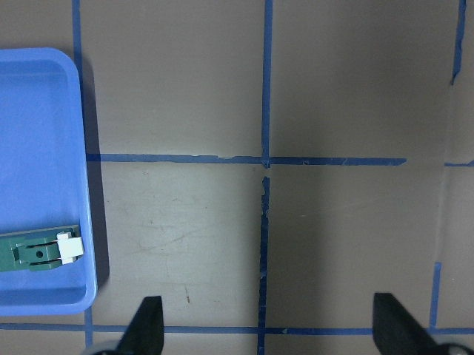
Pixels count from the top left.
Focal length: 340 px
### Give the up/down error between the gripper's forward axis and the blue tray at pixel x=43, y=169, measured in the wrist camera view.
up 38 mm

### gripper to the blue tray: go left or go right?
left

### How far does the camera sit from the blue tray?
452 mm

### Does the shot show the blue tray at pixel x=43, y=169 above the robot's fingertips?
yes

